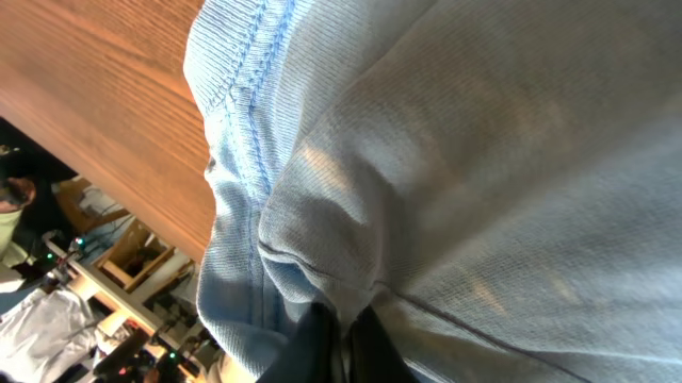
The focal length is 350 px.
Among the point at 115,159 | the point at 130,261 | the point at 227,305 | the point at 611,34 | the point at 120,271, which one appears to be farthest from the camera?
the point at 130,261

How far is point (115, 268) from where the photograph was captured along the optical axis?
2070 millimetres

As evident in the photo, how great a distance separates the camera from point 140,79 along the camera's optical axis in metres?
0.206

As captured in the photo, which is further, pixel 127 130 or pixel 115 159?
pixel 115 159

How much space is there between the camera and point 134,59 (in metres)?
0.194

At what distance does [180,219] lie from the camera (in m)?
0.325

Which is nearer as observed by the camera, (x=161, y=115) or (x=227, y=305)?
(x=227, y=305)

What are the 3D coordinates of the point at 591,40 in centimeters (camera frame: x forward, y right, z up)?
(8.0, 5.8, 3.6)

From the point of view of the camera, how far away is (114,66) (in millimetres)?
212

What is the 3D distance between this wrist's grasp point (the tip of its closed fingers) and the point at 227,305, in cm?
6.4

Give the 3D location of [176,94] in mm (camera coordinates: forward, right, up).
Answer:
(194, -94, 56)

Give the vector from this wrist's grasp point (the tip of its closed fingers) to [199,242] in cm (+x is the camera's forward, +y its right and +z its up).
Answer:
(24.0, -13.8, -1.4)

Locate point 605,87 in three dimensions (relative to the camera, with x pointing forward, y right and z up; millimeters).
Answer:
(84, 64, 26)

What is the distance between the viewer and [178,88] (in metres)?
0.190

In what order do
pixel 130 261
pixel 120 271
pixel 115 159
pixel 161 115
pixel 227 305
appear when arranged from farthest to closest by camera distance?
pixel 130 261
pixel 120 271
pixel 115 159
pixel 161 115
pixel 227 305

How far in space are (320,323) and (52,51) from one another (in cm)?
29.4

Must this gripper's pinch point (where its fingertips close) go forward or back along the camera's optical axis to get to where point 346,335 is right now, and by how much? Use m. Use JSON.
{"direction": "back", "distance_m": 0.017}

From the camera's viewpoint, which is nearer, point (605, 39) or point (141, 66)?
point (605, 39)

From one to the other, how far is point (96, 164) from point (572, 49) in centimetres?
41.5

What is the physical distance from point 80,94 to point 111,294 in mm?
1228

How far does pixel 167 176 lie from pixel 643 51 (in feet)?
0.943

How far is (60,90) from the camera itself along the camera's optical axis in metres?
0.284

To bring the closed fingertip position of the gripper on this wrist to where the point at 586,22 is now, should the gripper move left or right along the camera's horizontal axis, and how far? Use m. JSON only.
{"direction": "right", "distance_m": 0.058}

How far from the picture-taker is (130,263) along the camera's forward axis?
95.92 inches

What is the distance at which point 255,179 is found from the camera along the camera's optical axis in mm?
149

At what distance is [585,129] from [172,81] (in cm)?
19.1

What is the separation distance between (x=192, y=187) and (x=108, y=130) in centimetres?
9.4
